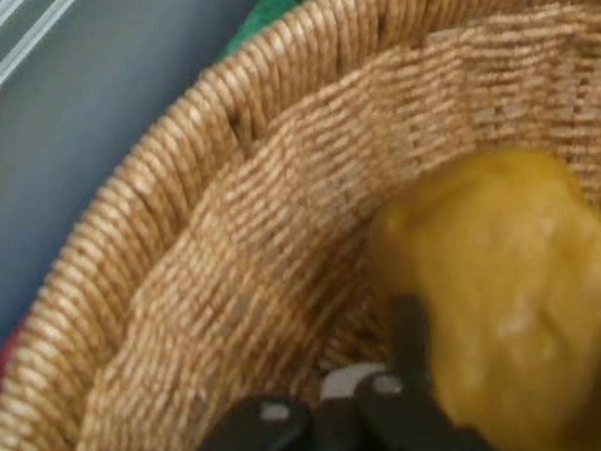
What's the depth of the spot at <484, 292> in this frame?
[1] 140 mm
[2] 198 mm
2
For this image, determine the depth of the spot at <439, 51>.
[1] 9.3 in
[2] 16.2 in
1
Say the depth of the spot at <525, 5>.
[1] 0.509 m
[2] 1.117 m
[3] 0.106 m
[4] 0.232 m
4
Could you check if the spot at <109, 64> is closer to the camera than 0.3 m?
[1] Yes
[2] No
2
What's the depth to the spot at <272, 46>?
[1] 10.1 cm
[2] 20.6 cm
2
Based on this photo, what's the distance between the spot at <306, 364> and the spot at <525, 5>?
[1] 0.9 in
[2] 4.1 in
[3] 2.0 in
2
